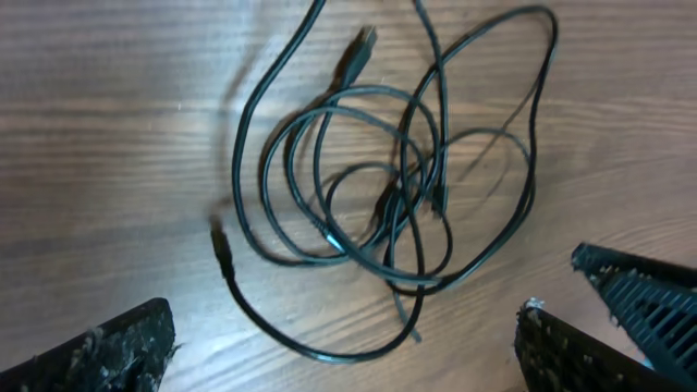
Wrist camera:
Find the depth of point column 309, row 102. Approximately 23.6 centimetres.
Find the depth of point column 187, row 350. Approximately 24.5 centimetres.
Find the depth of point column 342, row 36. Approximately 23.3 centimetres.
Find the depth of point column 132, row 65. Approximately 18.9 centimetres.
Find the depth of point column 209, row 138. Approximately 21.5 centimetres.
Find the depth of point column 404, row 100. Approximately 26.6 centimetres.
